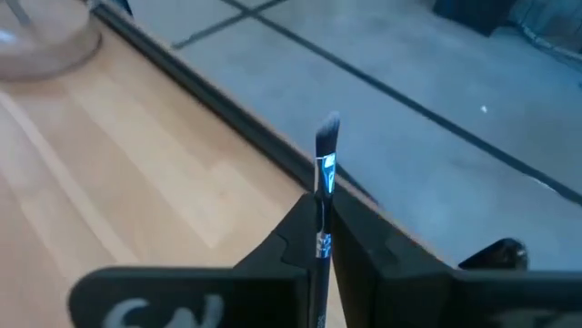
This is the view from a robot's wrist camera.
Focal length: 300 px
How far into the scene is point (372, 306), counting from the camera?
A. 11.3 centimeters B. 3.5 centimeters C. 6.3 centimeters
C. 6.3 centimeters

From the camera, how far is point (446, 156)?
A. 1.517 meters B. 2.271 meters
A. 1.517 meters

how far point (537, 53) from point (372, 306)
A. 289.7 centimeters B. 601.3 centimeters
A. 289.7 centimeters

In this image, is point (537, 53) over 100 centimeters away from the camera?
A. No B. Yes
B. Yes

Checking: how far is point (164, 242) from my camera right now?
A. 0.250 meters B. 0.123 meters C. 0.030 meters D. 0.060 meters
A. 0.250 meters

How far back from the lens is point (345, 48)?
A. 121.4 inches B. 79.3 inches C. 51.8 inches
B. 79.3 inches

